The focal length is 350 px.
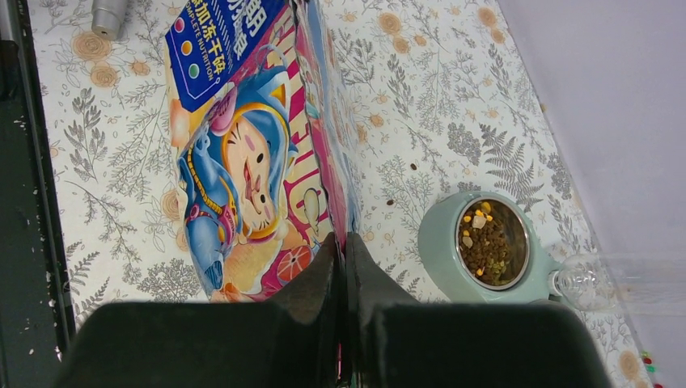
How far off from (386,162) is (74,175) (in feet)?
1.194

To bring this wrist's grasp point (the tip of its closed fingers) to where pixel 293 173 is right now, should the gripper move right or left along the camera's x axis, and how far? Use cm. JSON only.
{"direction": "left", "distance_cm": 2.6}

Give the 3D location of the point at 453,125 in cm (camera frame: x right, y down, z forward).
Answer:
(16.5, -11.1, 53.7)

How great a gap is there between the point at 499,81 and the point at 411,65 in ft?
0.549

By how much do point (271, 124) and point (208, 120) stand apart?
0.074 m

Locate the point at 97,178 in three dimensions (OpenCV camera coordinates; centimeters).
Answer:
(-26.8, -2.1, 37.3)

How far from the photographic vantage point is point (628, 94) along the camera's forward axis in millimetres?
499

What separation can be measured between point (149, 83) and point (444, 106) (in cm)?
40.8

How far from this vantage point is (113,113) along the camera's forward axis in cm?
39.4

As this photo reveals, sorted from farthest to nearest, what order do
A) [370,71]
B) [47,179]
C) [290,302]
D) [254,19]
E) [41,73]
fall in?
[370,71] → [41,73] → [47,179] → [254,19] → [290,302]

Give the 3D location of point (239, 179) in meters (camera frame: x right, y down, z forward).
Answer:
(-0.068, -0.012, 0.220)

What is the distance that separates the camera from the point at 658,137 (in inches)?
18.86

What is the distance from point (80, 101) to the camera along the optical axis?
38.7 centimetres

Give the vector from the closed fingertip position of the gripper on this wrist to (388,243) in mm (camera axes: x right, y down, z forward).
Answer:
(56, 41, 307)

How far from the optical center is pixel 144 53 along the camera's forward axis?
0.422 meters

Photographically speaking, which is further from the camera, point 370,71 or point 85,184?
point 370,71

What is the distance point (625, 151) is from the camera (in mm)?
519

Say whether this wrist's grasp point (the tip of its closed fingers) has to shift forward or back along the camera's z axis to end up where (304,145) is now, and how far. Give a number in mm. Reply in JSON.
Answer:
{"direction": "forward", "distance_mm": 22}

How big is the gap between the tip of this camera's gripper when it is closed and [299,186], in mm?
39

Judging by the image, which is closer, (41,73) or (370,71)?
(41,73)

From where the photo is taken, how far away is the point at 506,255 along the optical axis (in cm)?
47.5

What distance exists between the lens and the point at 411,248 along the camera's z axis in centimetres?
46.5

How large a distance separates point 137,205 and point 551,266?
20.25 inches

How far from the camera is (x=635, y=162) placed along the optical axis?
51.1 centimetres

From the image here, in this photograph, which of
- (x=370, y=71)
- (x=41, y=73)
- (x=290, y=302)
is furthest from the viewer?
(x=370, y=71)

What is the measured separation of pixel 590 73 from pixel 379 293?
0.627 meters
